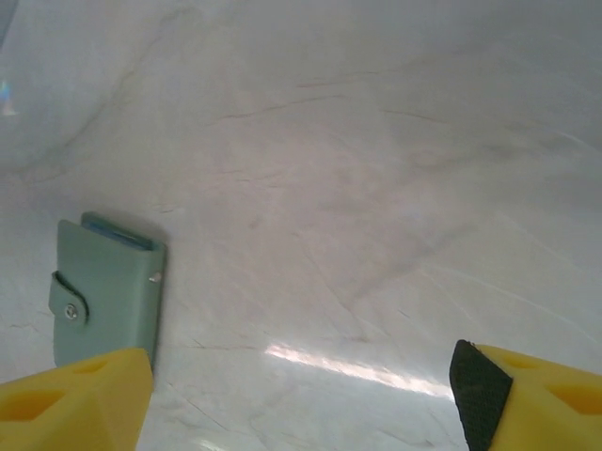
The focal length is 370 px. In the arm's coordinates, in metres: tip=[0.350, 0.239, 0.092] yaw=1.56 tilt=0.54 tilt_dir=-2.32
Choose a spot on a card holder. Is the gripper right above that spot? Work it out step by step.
Card holder: at (107, 279)
Going straight down, the gripper lands at: (373, 286)
Error right in the picture ~ -0.154 m
Error up in the picture ~ -0.008 m
Picture right, in the arm's axes = (cos(yaw), sin(yaw)) = (cos(1.56), sin(1.56)) = (0.011, 1.000)
Picture up, in the arm's axes = (-sin(yaw), cos(yaw)) = (-1.000, 0.011)
Move = error right * picture right + error up * picture up = -0.154 * (0.011, 1.000) + (-0.008) * (-1.000, 0.011) = (0.006, -0.154) m
Goal = tip + move = (0.350, 0.239) + (0.006, -0.154) = (0.356, 0.085) m
Distance to move = sqrt(0.006**2 + (-0.154)**2) = 0.154 m
Lined up (within 0.02 m)? 0.154 >= 0.02, so no
